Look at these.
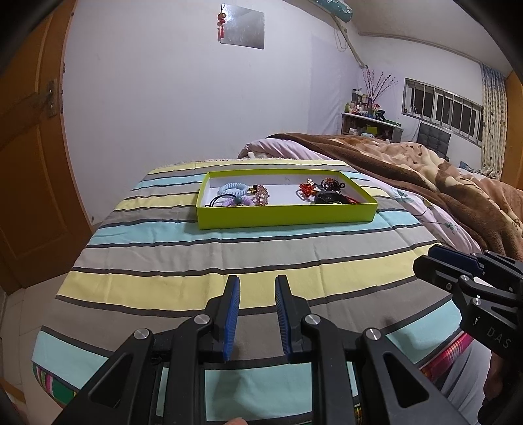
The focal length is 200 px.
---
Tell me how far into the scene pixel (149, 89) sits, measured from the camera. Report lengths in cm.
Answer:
Somewhere near 87.7 cm.
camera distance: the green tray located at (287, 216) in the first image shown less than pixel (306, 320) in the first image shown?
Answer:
No
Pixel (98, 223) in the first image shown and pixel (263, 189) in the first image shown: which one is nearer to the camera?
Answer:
Pretty sure it's pixel (263, 189) in the first image shown.
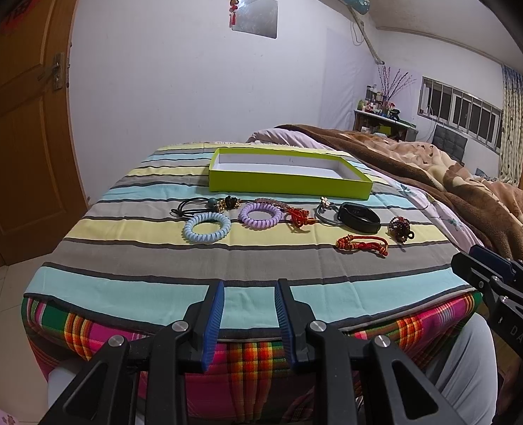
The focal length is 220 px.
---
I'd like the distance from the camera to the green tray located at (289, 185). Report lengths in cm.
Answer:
Maybe 33.4 cm.
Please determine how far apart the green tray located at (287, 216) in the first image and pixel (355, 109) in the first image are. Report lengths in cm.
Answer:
I get 263.1 cm.
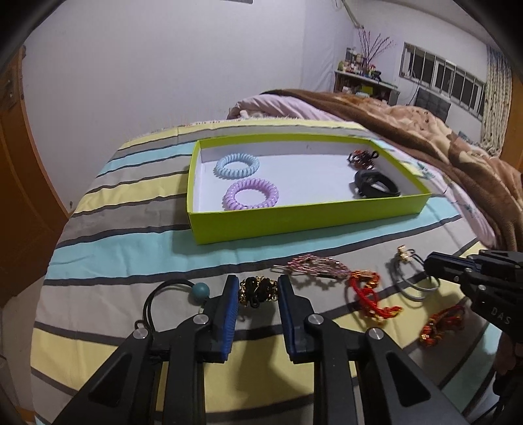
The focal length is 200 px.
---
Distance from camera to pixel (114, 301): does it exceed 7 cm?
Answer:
Yes
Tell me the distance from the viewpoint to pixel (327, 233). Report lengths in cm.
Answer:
The depth is 17.6 cm.
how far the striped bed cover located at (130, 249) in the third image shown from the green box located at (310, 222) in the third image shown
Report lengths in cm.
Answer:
The distance is about 16.3 cm.
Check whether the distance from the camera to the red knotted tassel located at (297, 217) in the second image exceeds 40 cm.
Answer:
No
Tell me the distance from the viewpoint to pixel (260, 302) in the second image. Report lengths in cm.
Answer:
That's 16.2 cm.
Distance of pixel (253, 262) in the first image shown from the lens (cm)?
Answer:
Estimated at 22.3 cm.
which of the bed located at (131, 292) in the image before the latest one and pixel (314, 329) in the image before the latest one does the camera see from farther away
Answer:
The bed located at (131, 292) in the image before the latest one sits farther back.
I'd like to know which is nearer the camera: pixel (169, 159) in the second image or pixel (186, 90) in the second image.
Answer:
That would be pixel (169, 159) in the second image.
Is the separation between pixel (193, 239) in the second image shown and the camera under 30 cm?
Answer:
Yes
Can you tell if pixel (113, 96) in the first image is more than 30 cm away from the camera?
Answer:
Yes
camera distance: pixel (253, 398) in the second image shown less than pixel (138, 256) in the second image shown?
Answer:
Yes
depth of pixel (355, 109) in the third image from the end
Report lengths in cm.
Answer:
Pixel (355, 109) in the third image from the end sits about 204.6 cm away.
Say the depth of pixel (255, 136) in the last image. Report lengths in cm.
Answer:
Somewhere near 25.2 cm.
